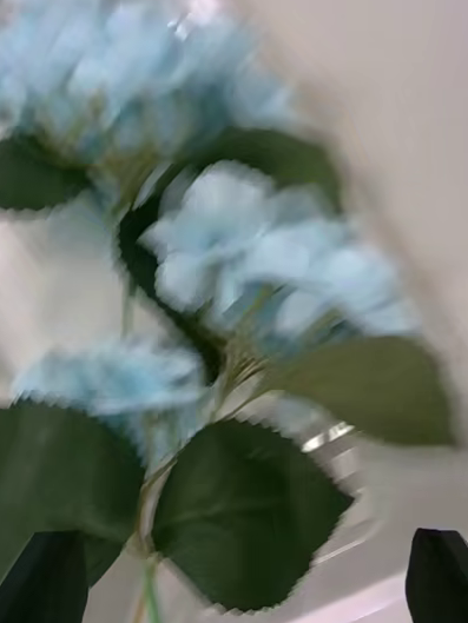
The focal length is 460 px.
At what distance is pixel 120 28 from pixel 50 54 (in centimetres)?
3.1

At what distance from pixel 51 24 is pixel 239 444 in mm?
208

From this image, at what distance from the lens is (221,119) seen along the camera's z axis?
216mm

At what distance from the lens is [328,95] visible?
0.27m

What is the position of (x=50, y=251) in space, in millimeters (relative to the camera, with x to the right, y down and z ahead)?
(-121, -40, 310)

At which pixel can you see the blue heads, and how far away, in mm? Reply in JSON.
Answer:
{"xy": [264, 254], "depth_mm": 192}

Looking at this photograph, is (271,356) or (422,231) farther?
(422,231)

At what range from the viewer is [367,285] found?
0.19 metres

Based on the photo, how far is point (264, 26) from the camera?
0.26 meters

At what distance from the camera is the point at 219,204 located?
0.18m

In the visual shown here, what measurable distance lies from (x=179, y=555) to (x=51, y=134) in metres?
0.21

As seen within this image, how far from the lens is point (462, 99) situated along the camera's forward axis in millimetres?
257

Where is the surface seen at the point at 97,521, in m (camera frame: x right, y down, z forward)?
(-0.059, 0.091, 0.201)

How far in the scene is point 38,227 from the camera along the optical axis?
306 millimetres

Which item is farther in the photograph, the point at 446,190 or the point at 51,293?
the point at 51,293

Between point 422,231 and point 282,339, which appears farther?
point 422,231

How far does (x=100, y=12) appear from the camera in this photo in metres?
0.20

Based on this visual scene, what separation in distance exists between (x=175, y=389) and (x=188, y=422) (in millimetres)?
25
